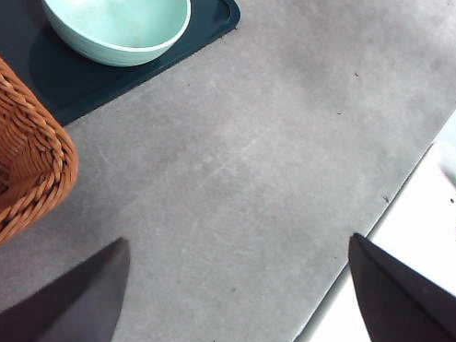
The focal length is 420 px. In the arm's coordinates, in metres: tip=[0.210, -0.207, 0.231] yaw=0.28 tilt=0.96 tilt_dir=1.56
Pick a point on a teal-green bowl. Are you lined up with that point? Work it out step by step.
Teal-green bowl: pixel (116, 1)
Going straight down, the gripper lands at: (127, 337)
Offset right in the picture ≈ -0.053 m
Offset up in the picture ≈ 0.285 m
Picture right, in the arm's axes = (cos(yaw), sin(yaw)) = (cos(0.28), sin(0.28)) = (0.961, 0.276)
Picture up, in the arm's axes = (-sin(yaw), cos(yaw)) = (-0.276, 0.961)
Move = offset right · picture right + offset up · picture up = -0.053 · (0.961, 0.276) + 0.285 · (-0.276, 0.961) = (-0.130, 0.259) m
Goal = tip + move = (0.210, -0.207) + (-0.130, 0.259) = (0.080, 0.052) m
Distance to move = √((-0.130)² + 0.259²) = 0.290 m
Lined up (within 0.02 m)? 0.290 ≥ 0.02, so no
